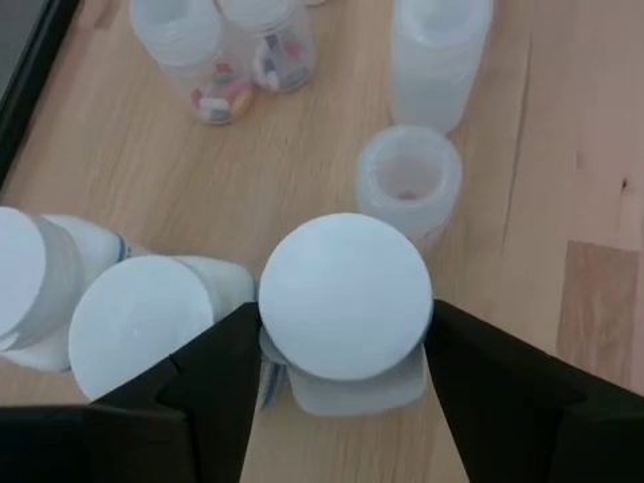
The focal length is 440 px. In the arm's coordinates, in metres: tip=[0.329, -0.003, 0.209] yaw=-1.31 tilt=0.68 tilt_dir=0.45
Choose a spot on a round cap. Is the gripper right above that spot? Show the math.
Round cap: at (346, 298)
Spot straight below the gripper: (342, 322)
Gap right in the picture ≈ 0.002 m
Gap up in the picture ≈ 0.004 m
Picture right, in the arm's axes = (cos(yaw), sin(yaw)) = (cos(-1.31), sin(-1.31)) = (0.258, -0.966)
Picture up, in the arm's axes = (-sin(yaw), cos(yaw)) = (0.966, 0.258)
Move = gap right × picture right + gap up × picture up = 0.002 × (0.258, -0.966) + 0.004 × (0.966, 0.258) = (0.004, -0.001) m
Target = tip + move = (0.329, -0.003) + (0.004, -0.001) = (0.333, -0.004) m
Distance to move = √(0.004² + (-0.001)²) = 0.004 m
Lined up (within 0.02 m)? 0.004 < 0.02, so yes
